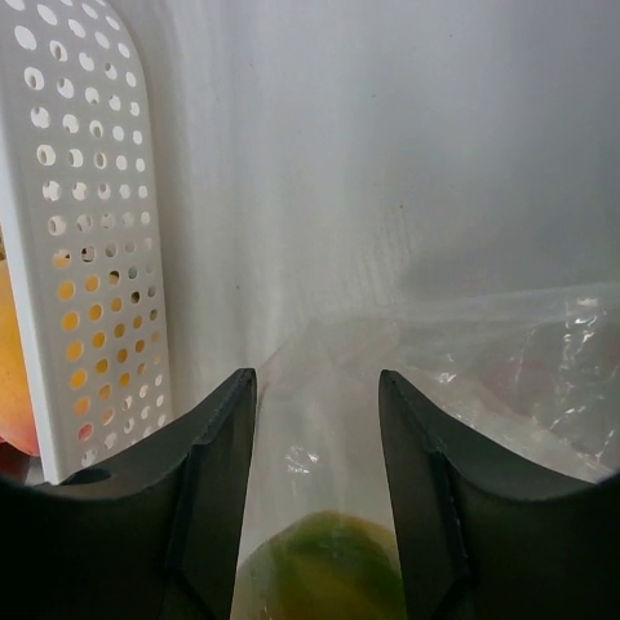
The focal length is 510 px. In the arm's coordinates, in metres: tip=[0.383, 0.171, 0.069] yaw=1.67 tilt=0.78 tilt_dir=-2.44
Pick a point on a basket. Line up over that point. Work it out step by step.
Basket: pixel (27, 122)
Where the gripper would land: (388, 333)
Error right in the image ≈ -0.089 m
Error up in the image ≈ 0.076 m
Image right, in the arm's axes = (cos(yaw), sin(yaw)) = (cos(1.67), sin(1.67)) = (-0.099, 0.995)
Image up, in the arm's axes = (-sin(yaw), cos(yaw)) = (-0.995, -0.099)
Move = error right · image right + error up · image up = -0.089 · (-0.099, 0.995) + 0.076 · (-0.995, -0.099) = (-0.067, -0.096) m
New position = tip + move = (0.383, 0.171) + (-0.067, -0.096) = (0.316, 0.075) m
Distance to move = √((-0.067)² + (-0.096)²) = 0.117 m
Lined up already (within 0.02 m)? 0.117 ≥ 0.02, so no
